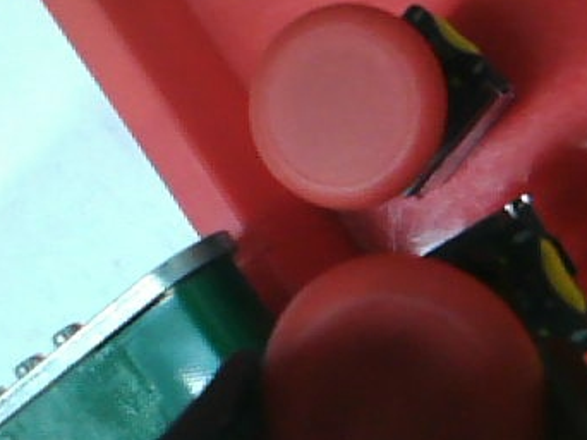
Operator: Is the red button at x=349, y=90 more than 1 inch wide, edge to edge? (Y/N)
Robot: Y.
Operator: I want to know how far the red button at x=349, y=90 is from the camera. (in inches) No need to be exact. Just the number.
Robot: 6
